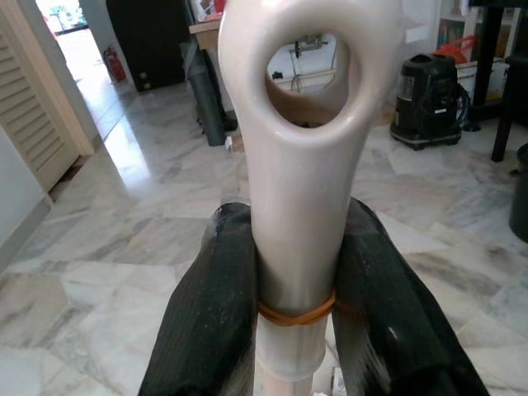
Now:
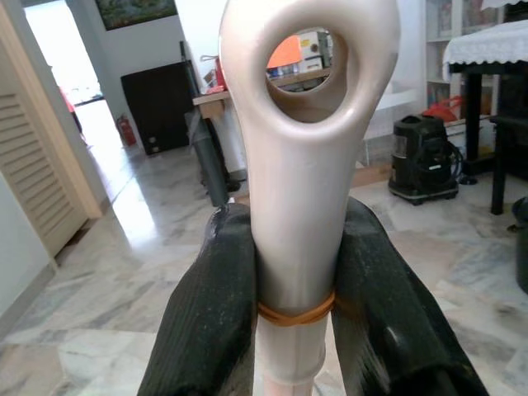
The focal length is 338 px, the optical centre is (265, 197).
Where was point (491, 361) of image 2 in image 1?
[477, 295]
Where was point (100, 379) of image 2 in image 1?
[104, 306]
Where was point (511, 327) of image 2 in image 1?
[500, 266]
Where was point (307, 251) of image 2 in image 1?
moved
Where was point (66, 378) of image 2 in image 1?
[71, 304]
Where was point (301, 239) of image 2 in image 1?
moved
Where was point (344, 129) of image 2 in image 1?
on the gripper
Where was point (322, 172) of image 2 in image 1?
moved
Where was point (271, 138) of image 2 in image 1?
moved
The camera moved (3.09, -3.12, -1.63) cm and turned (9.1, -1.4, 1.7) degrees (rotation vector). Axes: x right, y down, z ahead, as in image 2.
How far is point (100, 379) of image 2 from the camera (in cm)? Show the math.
Match in image 1: (104, 306)
Lens distortion: small
With the camera's turn undone = (104, 306) rotated by (-9.1, 1.4, -1.7) degrees = (108, 372)
Shift in x = 108 - 100 = 8 px, too small to triangulate
Depth by eye: about 110.2 cm
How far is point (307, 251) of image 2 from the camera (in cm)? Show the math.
Match in image 1: it moved, so can't triangulate
Depth by eye: about 7.0 cm
